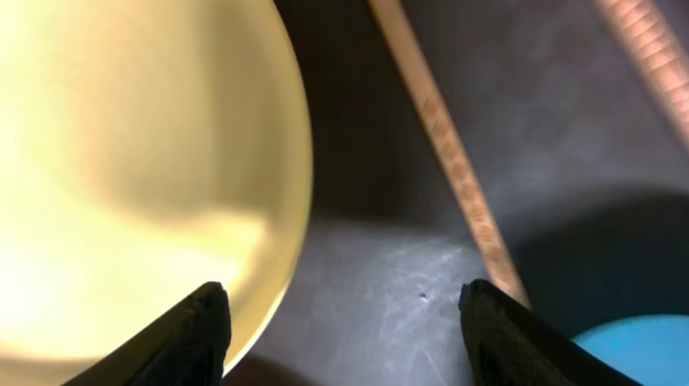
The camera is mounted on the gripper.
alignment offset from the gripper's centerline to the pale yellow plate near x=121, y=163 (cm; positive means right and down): [-7.2, -1.0]
